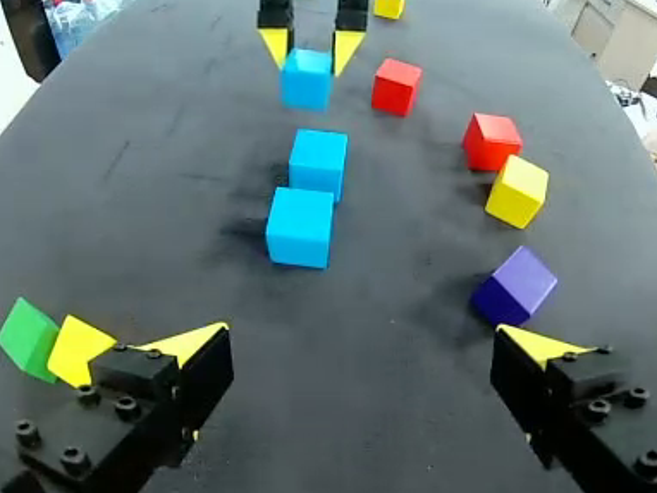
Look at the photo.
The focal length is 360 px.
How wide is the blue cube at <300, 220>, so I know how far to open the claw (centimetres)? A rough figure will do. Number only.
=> 3
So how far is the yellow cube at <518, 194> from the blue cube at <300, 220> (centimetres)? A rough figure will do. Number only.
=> 13
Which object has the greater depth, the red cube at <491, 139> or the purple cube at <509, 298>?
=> red cube
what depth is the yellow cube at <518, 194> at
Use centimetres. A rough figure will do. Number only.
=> 21
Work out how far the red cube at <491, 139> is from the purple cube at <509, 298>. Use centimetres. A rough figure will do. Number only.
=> 11
